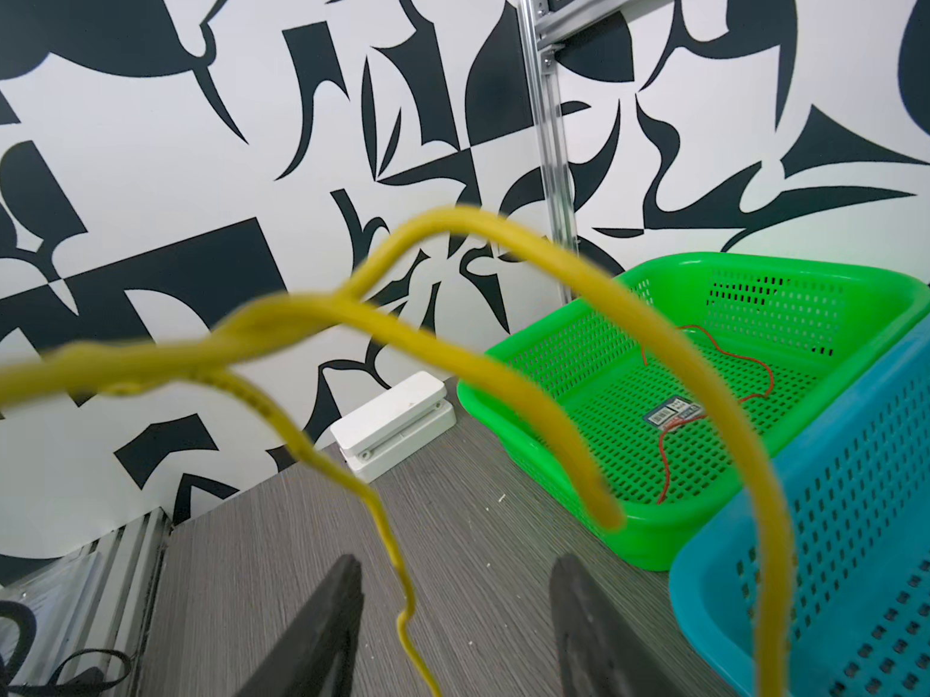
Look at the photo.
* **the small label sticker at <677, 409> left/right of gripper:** right
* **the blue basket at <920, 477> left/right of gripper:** right
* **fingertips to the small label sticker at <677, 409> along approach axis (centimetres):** 28
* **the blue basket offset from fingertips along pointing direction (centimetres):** 15
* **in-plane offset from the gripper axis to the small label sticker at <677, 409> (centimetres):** 22 right / 16 down
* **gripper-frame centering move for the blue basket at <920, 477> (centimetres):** 31 right / 11 down
